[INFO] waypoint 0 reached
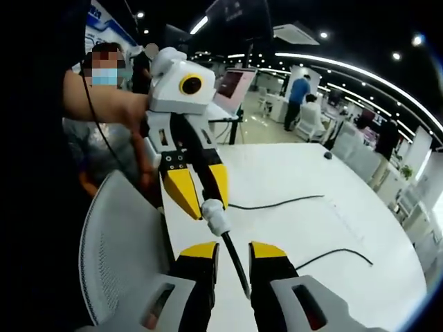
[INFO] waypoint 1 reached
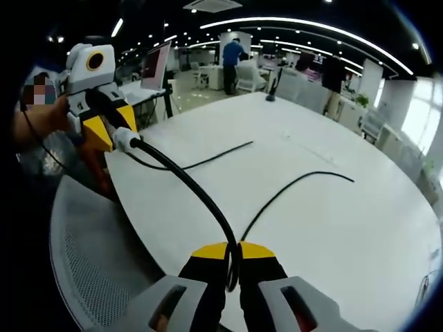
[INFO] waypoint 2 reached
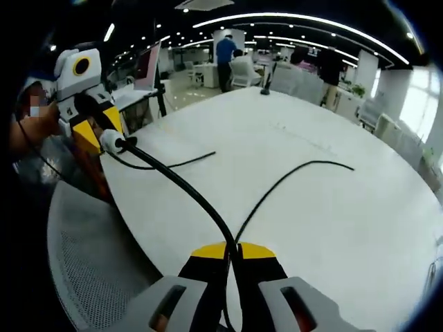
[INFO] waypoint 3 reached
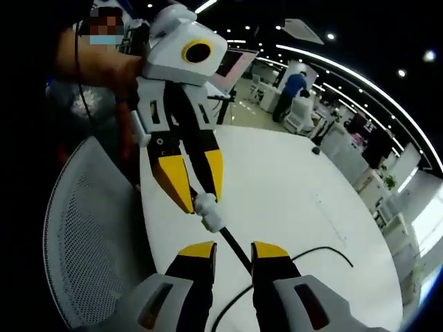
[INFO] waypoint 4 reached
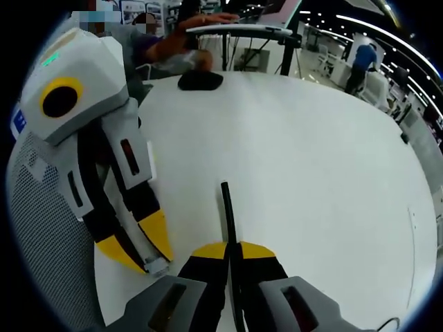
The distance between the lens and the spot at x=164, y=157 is 7 inches.
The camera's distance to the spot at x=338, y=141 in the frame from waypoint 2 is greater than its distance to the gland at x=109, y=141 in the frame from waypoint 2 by 15 inches.
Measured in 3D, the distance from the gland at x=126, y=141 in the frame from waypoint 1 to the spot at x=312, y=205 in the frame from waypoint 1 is 15 inches.
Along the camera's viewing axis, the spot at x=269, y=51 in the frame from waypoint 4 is 46 inches out.
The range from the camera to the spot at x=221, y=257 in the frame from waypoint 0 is 11 inches.
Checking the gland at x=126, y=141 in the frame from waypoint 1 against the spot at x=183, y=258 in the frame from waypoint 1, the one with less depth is the gland at x=126, y=141 in the frame from waypoint 1.
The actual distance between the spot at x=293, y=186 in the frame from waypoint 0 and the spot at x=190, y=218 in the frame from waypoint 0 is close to 16 inches.
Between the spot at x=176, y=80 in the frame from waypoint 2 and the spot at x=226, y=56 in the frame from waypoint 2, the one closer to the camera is the spot at x=226, y=56 in the frame from waypoint 2.
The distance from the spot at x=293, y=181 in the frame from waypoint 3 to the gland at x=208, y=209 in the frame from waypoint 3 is 20 inches.
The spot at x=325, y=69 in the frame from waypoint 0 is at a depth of 136 inches.
